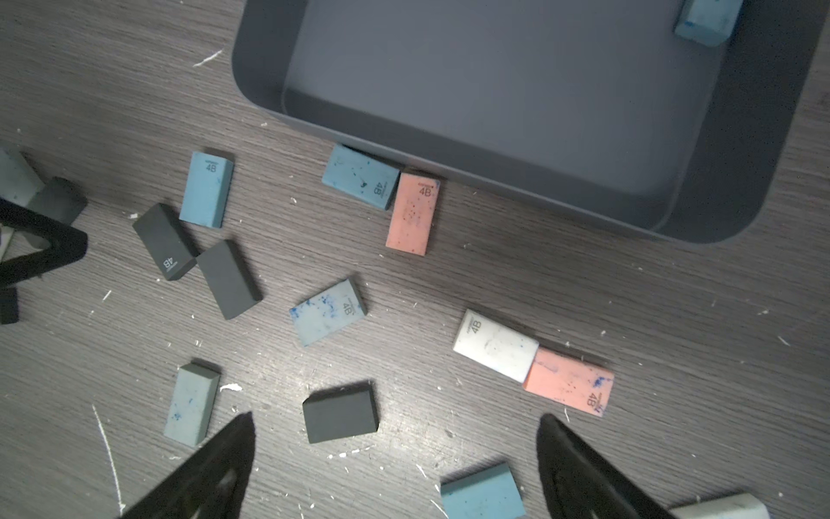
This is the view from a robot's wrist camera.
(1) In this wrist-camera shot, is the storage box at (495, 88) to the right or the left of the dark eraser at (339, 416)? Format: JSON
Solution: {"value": "right"}
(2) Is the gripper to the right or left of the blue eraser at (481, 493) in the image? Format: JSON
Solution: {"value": "left"}
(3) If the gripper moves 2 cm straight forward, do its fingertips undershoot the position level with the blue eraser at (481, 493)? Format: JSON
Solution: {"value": true}
